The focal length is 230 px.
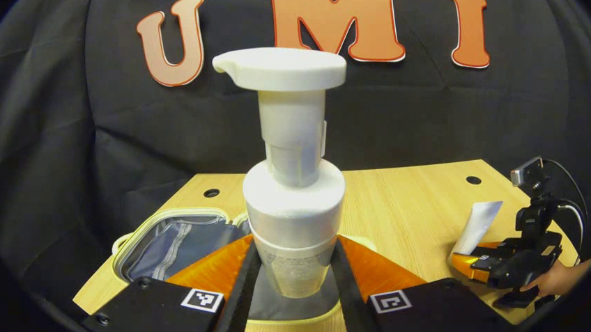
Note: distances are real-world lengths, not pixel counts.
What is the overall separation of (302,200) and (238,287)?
0.195ft

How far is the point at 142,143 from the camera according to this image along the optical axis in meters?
0.72

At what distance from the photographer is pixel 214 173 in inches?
32.22

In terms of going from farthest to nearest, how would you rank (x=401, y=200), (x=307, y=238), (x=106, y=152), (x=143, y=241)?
(x=106, y=152), (x=401, y=200), (x=143, y=241), (x=307, y=238)

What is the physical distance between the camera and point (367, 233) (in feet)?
1.49

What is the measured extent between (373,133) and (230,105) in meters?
0.44

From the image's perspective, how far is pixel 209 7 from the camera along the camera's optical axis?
434 millimetres

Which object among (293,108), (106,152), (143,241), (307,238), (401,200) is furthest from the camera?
(106,152)

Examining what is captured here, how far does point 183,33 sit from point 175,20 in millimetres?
74

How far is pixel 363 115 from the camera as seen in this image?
0.59m

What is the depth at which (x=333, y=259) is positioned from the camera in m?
0.13

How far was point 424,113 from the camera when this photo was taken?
0.57 metres

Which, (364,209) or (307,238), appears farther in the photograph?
(364,209)

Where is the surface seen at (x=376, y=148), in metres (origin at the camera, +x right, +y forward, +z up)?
(0.250, 0.652, 0.057)

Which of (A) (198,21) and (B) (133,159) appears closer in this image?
(A) (198,21)

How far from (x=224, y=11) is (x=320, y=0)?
10.33 inches

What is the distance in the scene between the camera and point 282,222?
8.8cm

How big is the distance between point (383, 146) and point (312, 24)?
1.474ft

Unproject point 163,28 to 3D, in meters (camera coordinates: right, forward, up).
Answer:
(-0.427, 0.484, 0.480)

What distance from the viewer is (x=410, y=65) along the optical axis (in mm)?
489

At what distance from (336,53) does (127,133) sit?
0.83m

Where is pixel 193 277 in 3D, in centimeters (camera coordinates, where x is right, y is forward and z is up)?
(-5.2, 9.2, -6.6)

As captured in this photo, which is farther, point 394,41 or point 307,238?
point 394,41
